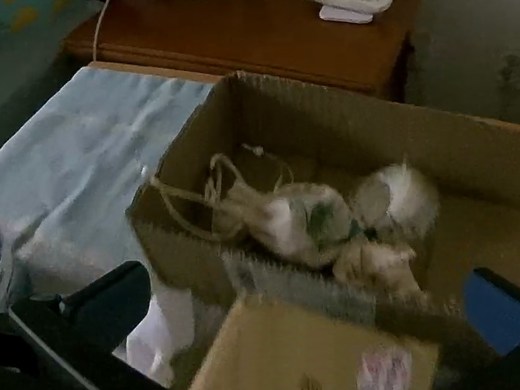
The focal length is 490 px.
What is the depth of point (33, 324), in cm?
7.6
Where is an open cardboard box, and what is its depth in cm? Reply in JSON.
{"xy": [359, 126], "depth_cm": 31.4}
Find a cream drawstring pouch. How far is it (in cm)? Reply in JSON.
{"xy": [300, 221], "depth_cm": 25.6}
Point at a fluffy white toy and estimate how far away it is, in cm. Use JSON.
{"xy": [402, 195], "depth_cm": 28.8}
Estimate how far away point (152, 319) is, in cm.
22.5
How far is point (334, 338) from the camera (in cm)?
19.4
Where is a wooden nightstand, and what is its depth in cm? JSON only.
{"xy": [261, 34], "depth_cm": 62.9}
